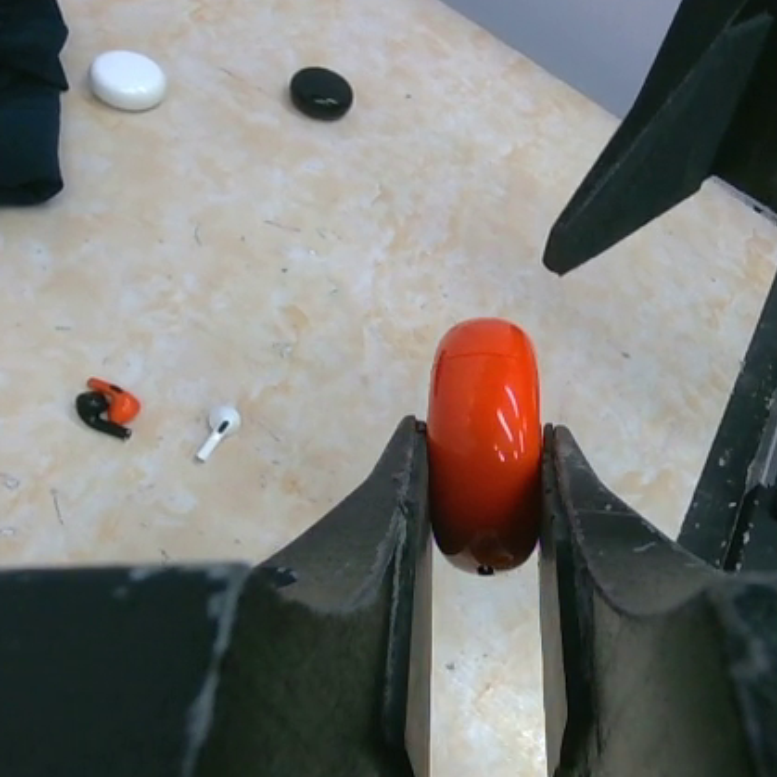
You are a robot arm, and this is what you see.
In the comparison between the white puck located at (x=127, y=78) and the white earbud located at (x=225, y=420), the closer to the camera is the white earbud.
The black puck located at (x=319, y=91) sits 560mm from the camera.
A grasp on the black puck located at (x=319, y=91) requires a jaw opening of about 48mm.
